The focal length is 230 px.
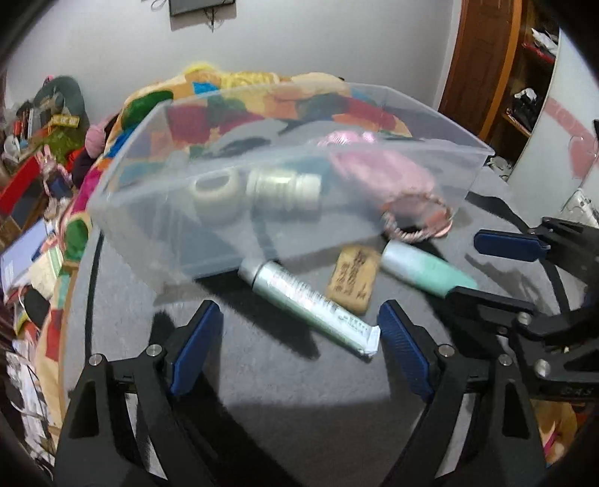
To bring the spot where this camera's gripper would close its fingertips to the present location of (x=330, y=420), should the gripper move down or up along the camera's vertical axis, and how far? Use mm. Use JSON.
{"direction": "down", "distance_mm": 50}

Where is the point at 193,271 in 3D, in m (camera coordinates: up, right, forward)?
(-0.017, -0.063, 0.127)

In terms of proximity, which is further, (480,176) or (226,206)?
(480,176)

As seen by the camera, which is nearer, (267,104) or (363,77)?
(267,104)

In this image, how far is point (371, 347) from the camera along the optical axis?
0.10 meters

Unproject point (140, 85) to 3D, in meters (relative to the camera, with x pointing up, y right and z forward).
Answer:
(1.047, -1.064, 0.984)

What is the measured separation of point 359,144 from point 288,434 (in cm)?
14.1

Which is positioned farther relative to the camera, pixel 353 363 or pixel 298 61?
pixel 298 61

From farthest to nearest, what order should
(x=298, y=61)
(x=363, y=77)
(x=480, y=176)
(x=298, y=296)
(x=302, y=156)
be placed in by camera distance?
(x=363, y=77), (x=298, y=61), (x=480, y=176), (x=298, y=296), (x=302, y=156)

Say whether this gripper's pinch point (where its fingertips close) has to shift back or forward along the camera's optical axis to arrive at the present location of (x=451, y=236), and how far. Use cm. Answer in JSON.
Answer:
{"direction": "forward", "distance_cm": 2.9}

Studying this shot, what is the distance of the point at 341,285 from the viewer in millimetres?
122

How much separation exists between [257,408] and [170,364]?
0.05m

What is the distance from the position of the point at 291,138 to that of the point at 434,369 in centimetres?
24.7

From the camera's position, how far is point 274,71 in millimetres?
1294

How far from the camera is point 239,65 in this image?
118.1 centimetres

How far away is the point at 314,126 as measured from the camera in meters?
0.23

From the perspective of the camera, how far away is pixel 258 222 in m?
0.11

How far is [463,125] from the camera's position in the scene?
154.8cm

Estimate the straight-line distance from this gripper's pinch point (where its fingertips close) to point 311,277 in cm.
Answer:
1.7

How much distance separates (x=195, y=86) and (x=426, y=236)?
0.71 m

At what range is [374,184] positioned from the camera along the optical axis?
11.7 cm

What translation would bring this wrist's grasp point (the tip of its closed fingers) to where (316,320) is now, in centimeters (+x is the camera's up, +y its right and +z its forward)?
(-0.4, 0.9, -2.1)

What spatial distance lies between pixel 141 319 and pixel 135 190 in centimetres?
8.4

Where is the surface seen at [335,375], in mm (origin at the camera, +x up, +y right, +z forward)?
(-66, 18, 100)

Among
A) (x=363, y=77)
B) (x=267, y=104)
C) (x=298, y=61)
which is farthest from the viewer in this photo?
(x=363, y=77)

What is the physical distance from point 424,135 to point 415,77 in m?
2.21

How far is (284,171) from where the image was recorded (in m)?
0.09
